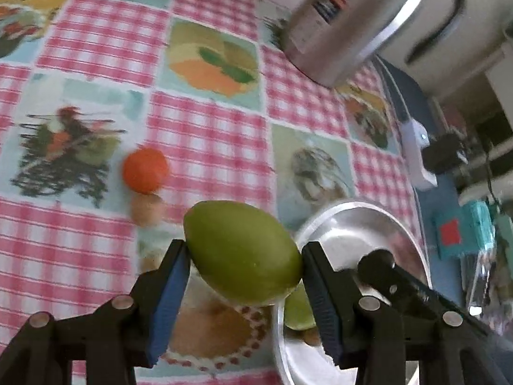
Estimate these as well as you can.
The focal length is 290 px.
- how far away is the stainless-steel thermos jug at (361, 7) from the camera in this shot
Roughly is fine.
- Close to 28cm.
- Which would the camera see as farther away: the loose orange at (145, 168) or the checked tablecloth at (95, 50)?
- I think the checked tablecloth.
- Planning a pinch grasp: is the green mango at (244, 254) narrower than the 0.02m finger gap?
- No
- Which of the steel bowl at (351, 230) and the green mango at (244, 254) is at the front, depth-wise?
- It's the green mango.
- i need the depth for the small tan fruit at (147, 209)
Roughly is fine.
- Approximately 20cm.
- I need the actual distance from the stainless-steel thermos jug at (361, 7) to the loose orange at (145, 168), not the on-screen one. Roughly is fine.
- My estimate is 29cm.
